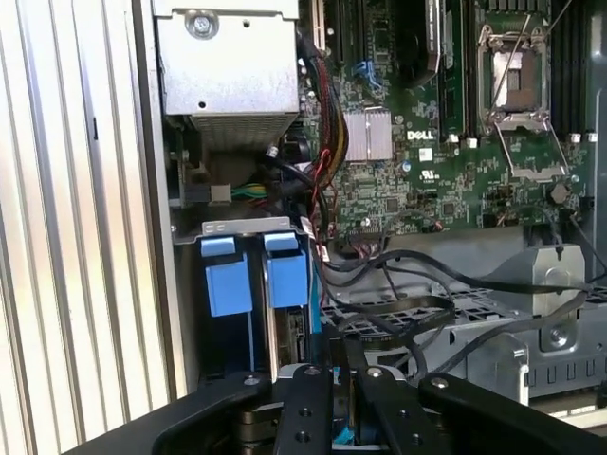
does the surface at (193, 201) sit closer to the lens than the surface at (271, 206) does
yes

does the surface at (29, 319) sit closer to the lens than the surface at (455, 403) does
no

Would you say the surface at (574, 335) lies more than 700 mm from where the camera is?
no

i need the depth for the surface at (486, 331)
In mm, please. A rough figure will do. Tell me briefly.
284 mm, roughly.

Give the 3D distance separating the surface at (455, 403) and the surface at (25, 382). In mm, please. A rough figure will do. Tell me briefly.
They're about 351 mm apart.

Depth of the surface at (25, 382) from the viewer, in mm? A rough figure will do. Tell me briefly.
The camera is 305 mm from the surface at (25, 382).

